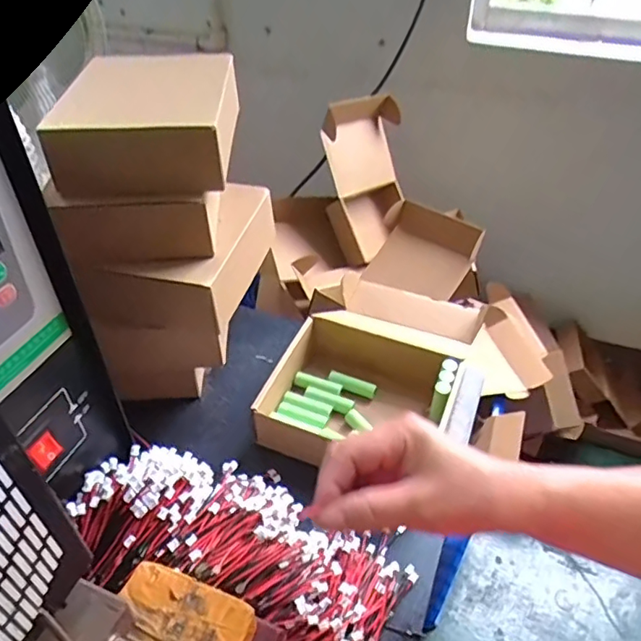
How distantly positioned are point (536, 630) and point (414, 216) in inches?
33.43

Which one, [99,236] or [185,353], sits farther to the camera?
[185,353]

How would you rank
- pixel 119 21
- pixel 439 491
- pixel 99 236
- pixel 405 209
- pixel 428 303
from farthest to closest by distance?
pixel 119 21 → pixel 405 209 → pixel 428 303 → pixel 99 236 → pixel 439 491

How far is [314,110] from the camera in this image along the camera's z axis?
5.192 feet

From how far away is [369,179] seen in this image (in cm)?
120.7

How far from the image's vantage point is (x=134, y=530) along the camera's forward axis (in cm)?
38.6

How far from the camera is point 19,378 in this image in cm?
31.6

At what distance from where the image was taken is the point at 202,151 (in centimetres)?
42.3

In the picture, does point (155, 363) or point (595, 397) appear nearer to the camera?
point (155, 363)

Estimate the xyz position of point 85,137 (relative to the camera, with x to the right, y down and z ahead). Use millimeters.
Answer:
(-178, -138, 419)

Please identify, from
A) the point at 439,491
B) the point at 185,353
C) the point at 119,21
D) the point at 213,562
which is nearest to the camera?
the point at 439,491

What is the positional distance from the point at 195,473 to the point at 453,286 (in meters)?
0.714

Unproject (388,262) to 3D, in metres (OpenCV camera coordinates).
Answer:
(0.133, -0.112, 1.075)

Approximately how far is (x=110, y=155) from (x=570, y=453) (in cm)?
128.6

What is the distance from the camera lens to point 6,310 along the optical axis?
0.966 feet

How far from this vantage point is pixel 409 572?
0.421m

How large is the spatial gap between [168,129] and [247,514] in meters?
0.291

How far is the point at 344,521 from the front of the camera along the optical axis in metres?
0.298

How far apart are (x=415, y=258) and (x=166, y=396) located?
2.029 ft

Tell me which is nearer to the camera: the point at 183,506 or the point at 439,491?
the point at 439,491

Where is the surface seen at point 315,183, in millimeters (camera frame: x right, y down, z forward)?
(-10, -294, 1184)

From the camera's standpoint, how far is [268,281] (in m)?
1.325

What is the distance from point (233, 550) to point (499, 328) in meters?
0.821
